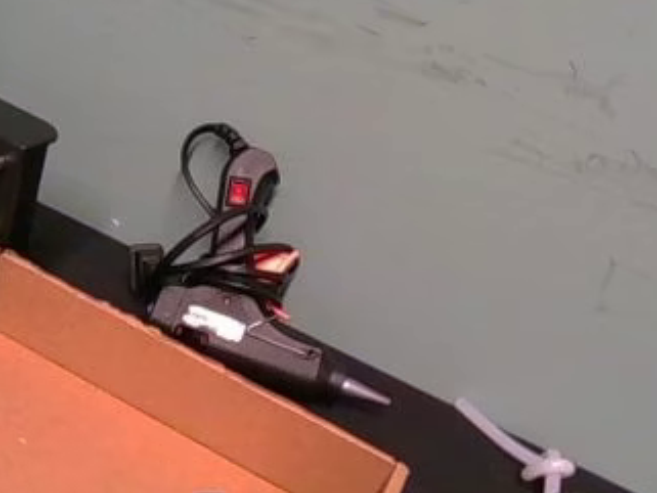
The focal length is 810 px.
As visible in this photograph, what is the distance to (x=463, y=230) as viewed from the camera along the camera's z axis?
1.307 ft

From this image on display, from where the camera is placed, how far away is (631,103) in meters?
0.35

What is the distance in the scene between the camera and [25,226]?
369 mm

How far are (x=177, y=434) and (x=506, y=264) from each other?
0.578 ft

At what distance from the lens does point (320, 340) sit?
451mm

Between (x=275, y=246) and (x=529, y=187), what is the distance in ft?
0.41

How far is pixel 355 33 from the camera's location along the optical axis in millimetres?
386

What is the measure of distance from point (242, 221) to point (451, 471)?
15.9 centimetres

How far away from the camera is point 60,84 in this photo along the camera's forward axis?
454mm

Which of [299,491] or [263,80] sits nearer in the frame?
[299,491]

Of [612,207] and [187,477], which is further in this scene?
[612,207]

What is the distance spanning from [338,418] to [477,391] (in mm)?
81

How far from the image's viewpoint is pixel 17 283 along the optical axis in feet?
1.17

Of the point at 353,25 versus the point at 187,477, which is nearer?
the point at 187,477

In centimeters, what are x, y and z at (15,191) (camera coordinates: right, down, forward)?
(-13.3, -2.3, 34.8)

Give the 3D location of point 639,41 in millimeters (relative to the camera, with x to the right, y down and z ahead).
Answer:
(134, -88, 343)

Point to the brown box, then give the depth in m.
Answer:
[9,469], 0.301 m

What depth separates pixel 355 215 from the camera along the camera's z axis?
416 millimetres
